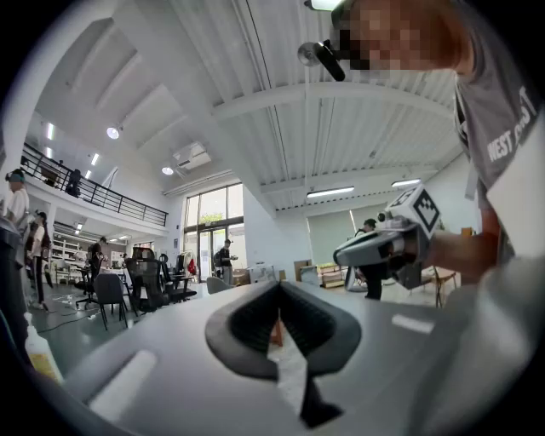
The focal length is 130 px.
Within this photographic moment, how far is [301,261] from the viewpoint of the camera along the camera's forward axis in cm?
423.1

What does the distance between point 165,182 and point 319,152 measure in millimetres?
7912

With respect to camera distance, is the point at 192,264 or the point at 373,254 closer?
the point at 373,254

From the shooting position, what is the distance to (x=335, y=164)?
8.297ft

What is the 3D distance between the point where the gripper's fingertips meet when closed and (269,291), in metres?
0.022

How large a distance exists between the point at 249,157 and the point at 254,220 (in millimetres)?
3163

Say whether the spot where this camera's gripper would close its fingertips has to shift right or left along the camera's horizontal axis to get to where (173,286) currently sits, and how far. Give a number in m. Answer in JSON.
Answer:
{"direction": "left", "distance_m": 1.725}

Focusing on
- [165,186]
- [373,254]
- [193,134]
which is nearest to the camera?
[373,254]

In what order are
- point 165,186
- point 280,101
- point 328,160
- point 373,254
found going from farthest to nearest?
point 165,186 → point 328,160 → point 280,101 → point 373,254

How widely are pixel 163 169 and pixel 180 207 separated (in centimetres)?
218.7

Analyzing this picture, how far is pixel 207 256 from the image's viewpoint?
5.185 metres

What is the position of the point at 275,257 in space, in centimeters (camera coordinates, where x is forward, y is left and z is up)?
(447.8, 4.7, -145.0)

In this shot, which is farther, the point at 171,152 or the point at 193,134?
the point at 171,152

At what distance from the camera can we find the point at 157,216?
525.3 centimetres

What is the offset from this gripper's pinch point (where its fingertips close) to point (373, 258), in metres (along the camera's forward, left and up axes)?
(0.048, -0.134, -0.007)

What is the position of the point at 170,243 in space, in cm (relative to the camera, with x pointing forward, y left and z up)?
(534.6, 538.9, -135.4)

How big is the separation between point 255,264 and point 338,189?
2.919 m

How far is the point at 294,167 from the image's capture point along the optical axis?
8.334ft

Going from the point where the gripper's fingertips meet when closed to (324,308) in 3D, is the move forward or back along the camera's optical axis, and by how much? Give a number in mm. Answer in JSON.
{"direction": "back", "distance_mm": 48}

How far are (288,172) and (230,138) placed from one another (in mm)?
1463

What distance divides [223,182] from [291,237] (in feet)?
13.581

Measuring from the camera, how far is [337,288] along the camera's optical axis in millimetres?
3424

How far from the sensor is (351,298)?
0.213ft

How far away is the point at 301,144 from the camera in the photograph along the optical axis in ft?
6.481

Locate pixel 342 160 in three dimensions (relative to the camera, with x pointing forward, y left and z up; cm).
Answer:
(240.4, -139.4, 120.7)

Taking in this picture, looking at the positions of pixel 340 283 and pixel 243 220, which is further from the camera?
pixel 243 220

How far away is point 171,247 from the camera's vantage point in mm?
5282
